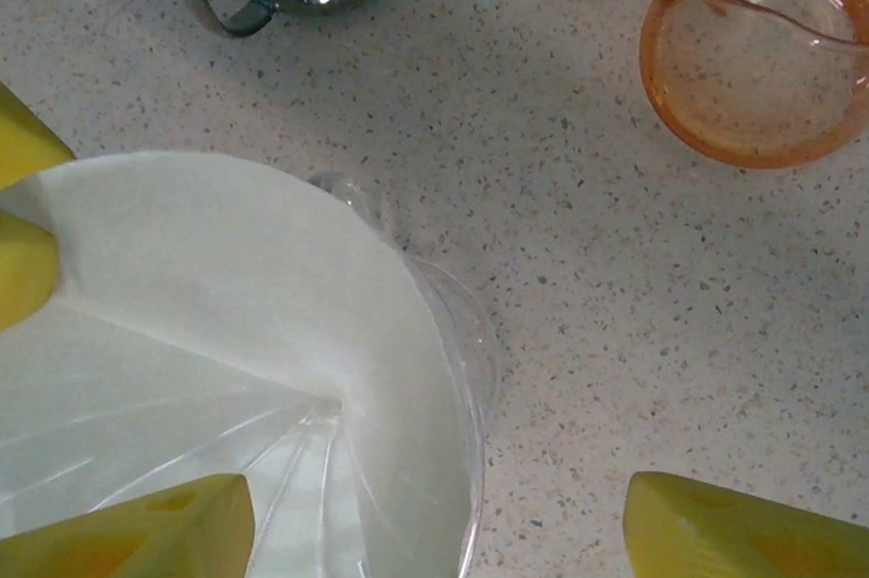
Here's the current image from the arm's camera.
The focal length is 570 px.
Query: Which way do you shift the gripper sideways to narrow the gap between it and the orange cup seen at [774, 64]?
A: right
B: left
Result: A: right
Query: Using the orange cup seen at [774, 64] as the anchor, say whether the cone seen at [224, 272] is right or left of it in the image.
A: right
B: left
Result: B: left
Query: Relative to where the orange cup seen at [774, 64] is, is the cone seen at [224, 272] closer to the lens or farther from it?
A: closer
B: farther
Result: A: closer
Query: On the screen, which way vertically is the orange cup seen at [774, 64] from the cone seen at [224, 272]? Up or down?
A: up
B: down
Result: A: up
